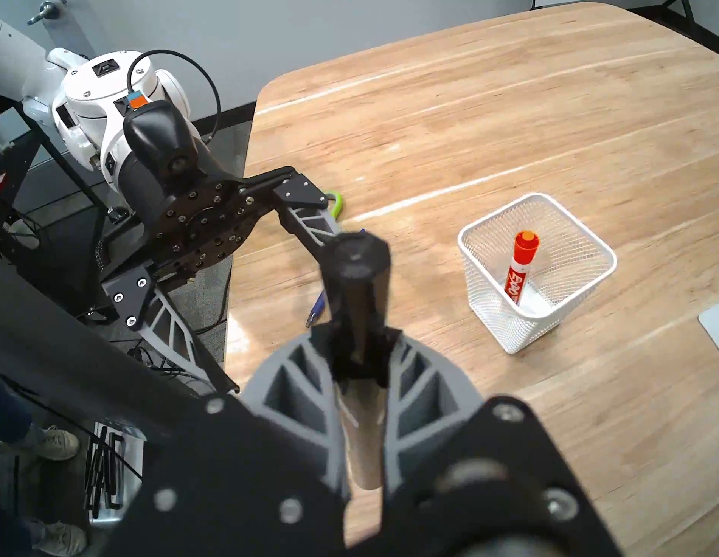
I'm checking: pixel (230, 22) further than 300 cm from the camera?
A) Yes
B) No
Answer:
B
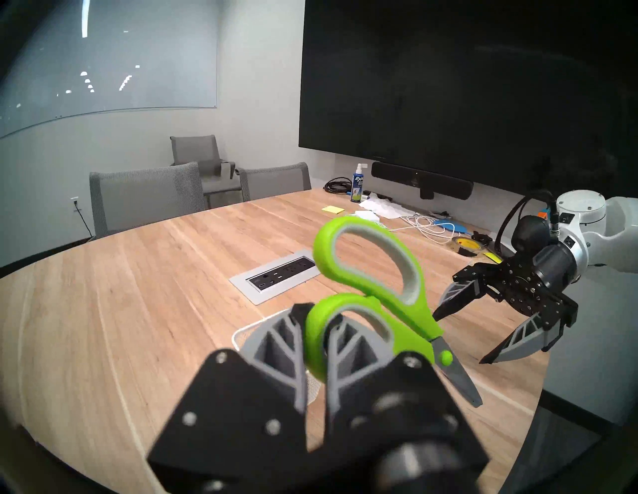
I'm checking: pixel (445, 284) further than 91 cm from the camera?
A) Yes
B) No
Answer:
B
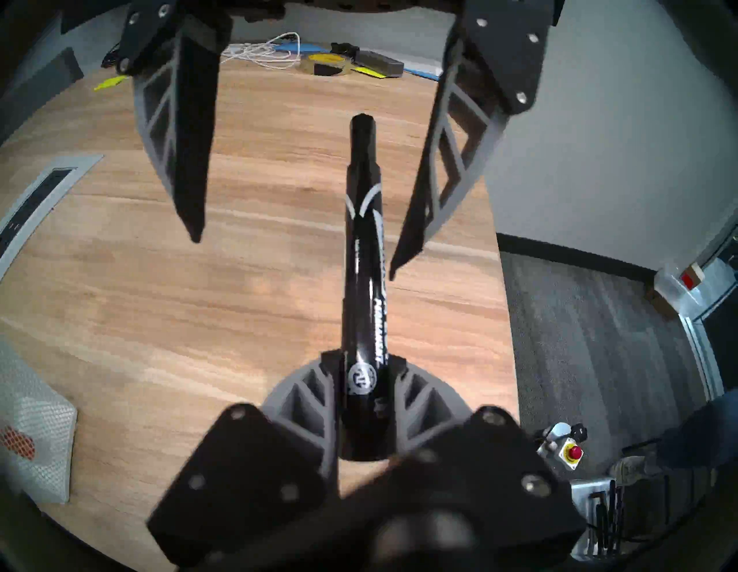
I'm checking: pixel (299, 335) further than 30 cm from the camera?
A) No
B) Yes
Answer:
A
